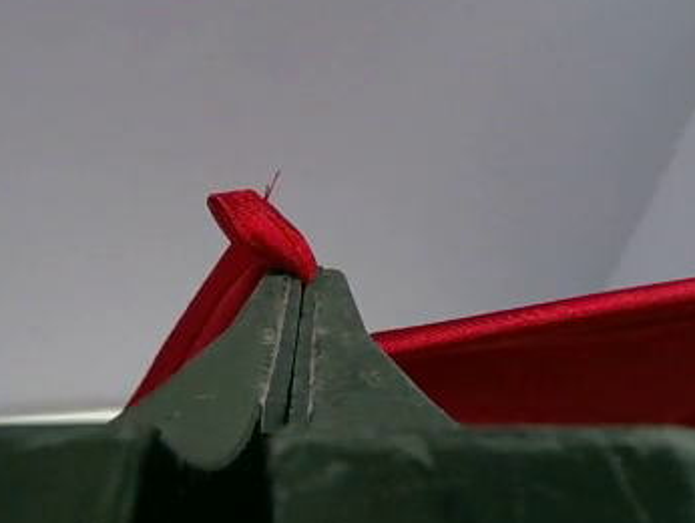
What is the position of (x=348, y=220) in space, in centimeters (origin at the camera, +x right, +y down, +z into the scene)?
(0.1, -5.0, 93.9)

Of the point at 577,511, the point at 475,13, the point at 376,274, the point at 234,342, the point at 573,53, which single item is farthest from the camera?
the point at 376,274

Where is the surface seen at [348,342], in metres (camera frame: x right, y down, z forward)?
(0.000, 0.010, 0.102)

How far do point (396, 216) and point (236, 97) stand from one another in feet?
0.893

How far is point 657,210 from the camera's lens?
3.620 feet

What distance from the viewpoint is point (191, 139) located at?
79.7 cm

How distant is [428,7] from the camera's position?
2.610ft

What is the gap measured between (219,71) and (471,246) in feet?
1.437

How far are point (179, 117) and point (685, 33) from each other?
62.1 centimetres

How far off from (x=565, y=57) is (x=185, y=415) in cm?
90.3

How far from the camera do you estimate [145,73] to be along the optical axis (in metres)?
0.735

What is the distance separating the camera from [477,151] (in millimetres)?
946

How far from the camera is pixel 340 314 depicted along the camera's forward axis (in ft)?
0.374

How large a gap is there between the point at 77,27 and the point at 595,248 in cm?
77.3

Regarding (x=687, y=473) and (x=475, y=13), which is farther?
(x=475, y=13)

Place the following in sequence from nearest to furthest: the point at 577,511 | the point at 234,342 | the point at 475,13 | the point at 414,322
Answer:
1. the point at 577,511
2. the point at 234,342
3. the point at 475,13
4. the point at 414,322

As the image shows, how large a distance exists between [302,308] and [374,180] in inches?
31.67

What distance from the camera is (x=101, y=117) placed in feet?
2.455

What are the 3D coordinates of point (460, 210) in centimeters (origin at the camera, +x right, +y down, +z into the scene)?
(14.3, -6.6, 99.6)

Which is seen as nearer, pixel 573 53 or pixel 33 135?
pixel 33 135

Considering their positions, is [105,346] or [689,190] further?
[689,190]

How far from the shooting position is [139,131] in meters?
0.772

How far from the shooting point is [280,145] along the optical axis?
0.841 meters
